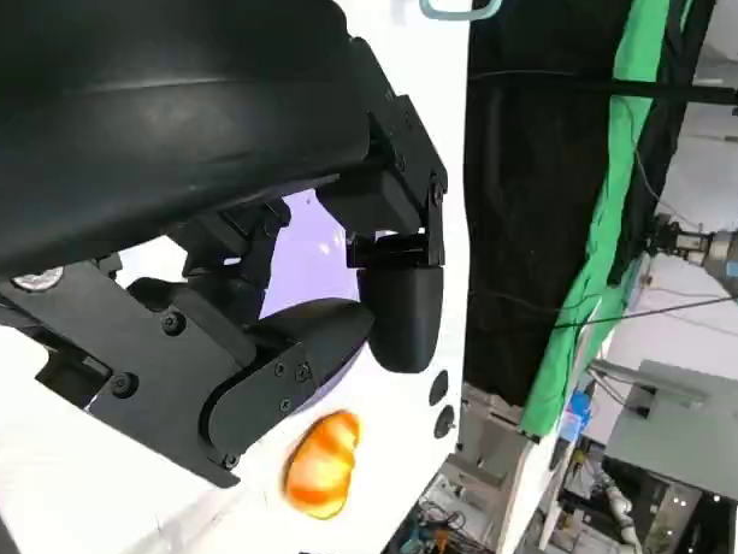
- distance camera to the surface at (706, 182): 161 cm
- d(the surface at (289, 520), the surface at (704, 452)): 111 cm
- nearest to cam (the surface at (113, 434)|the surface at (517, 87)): the surface at (113, 434)
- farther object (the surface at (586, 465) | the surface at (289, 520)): the surface at (586, 465)
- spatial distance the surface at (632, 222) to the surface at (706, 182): 85 cm
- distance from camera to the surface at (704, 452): 110 cm
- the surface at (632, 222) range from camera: 104 cm
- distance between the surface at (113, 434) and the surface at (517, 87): 81 cm
